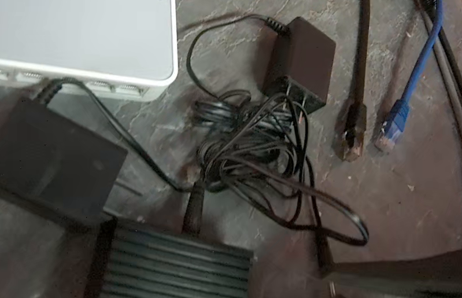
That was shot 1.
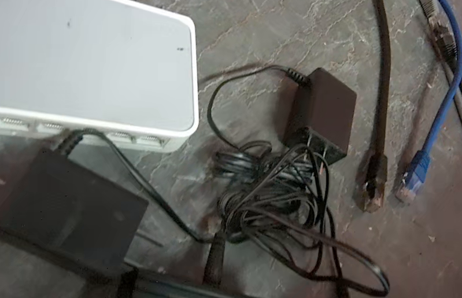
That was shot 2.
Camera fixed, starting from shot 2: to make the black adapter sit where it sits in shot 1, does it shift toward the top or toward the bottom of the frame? Toward the top
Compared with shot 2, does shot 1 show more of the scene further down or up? Down
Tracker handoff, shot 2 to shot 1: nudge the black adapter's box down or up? Up
